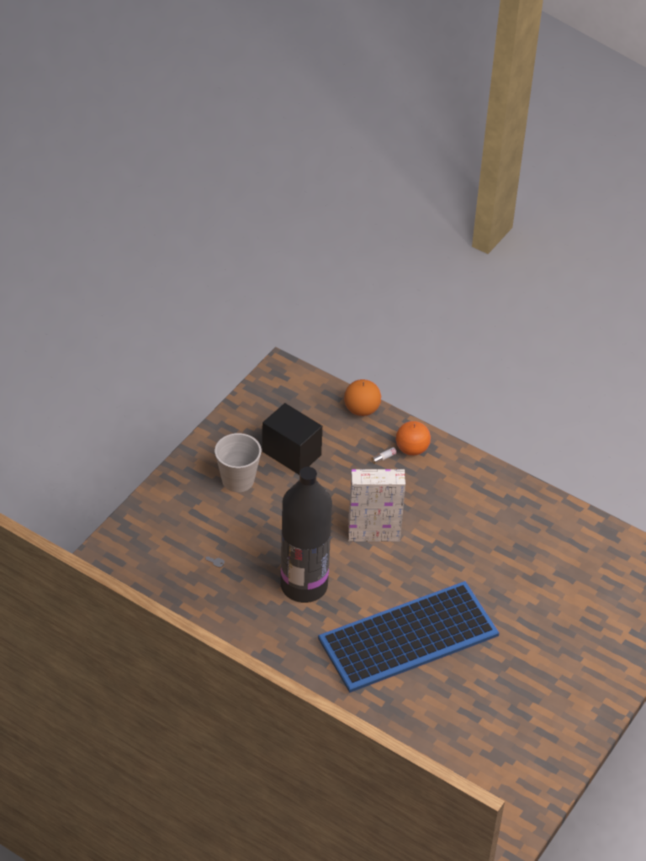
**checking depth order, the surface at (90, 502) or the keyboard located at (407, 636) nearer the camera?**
The keyboard located at (407, 636) is nearer the lens.

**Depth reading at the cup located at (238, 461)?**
The cup located at (238, 461) sits about 3.81 m away.

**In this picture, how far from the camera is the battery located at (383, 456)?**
Around 3.84 m.

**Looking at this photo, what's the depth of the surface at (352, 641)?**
3.54 m, roughly.

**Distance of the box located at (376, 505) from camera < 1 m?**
No.

